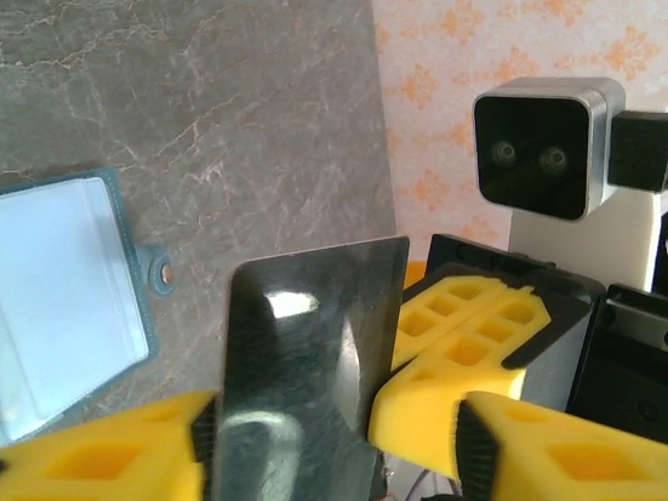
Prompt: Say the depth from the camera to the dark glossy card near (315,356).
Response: About 9.4 cm from the camera.

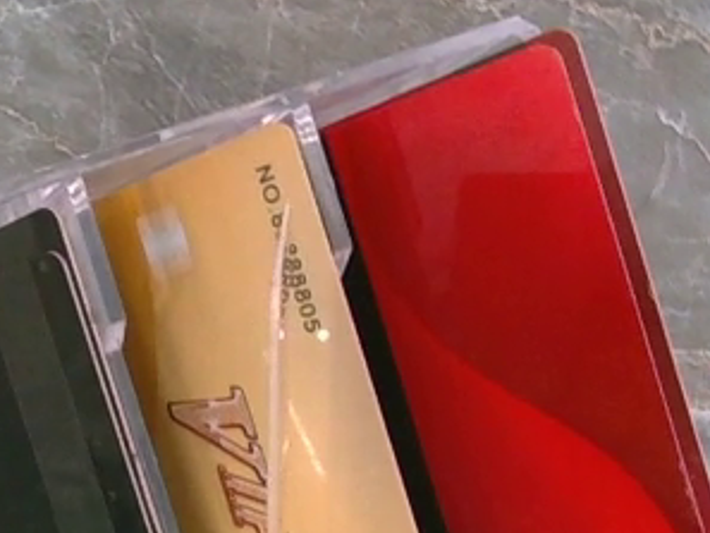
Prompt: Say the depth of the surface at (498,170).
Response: About 13.5 cm from the camera.

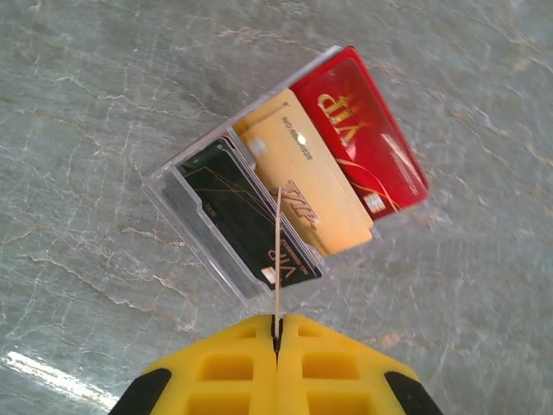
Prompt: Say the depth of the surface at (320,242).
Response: About 19.6 cm from the camera.

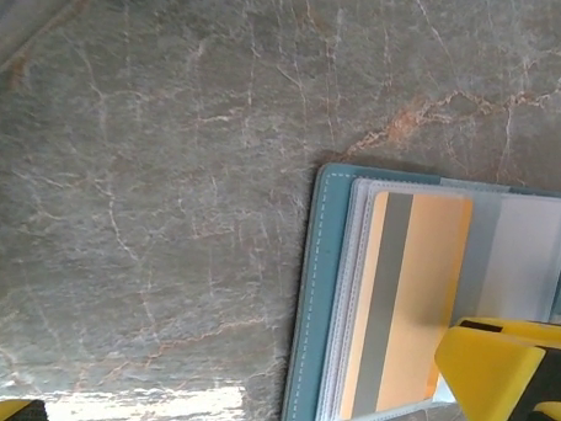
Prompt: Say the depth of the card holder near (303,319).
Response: About 16.6 cm from the camera.

